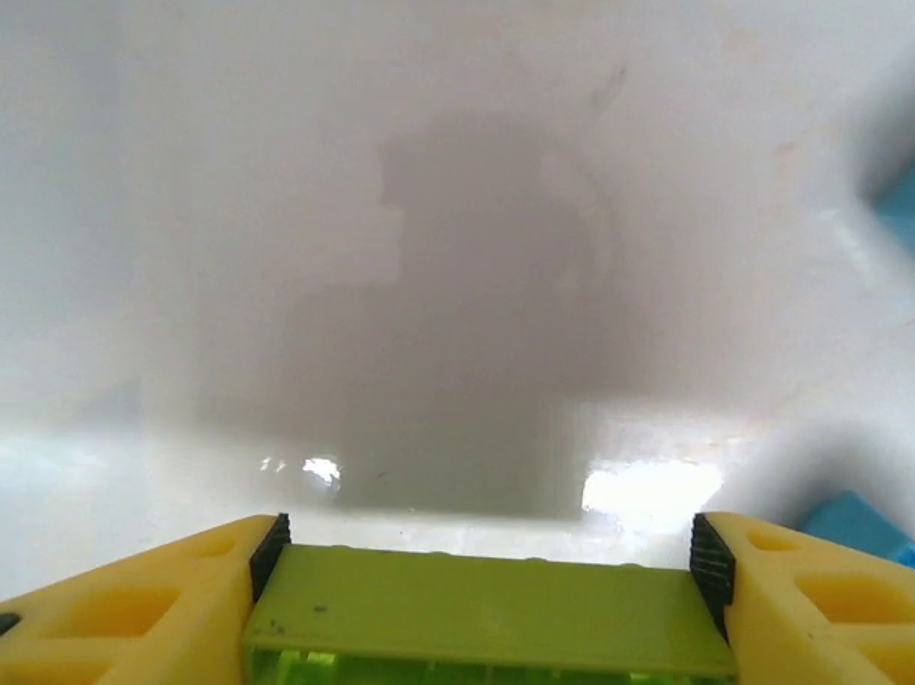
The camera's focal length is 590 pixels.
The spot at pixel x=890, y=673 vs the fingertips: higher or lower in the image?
Lower.
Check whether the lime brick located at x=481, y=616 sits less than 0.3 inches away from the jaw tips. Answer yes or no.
No.
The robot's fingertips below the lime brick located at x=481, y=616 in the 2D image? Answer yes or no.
No.
